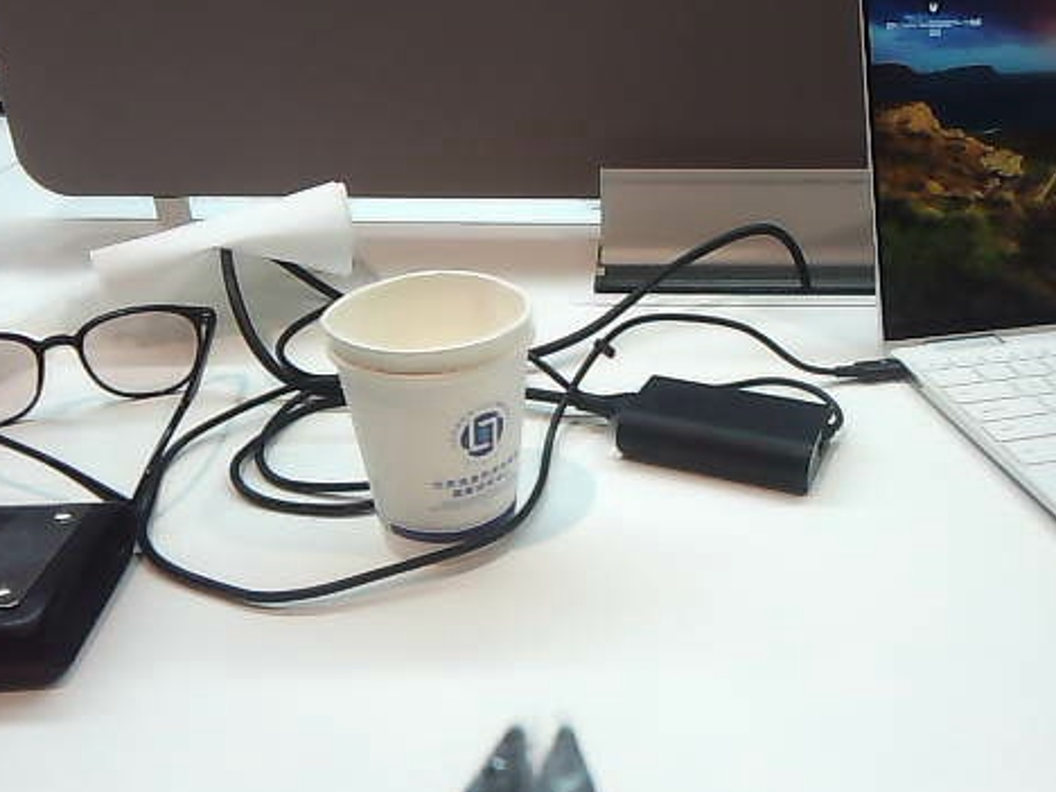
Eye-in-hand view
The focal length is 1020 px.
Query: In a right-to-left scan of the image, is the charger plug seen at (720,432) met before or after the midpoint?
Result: before
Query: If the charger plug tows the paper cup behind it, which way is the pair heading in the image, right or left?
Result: right
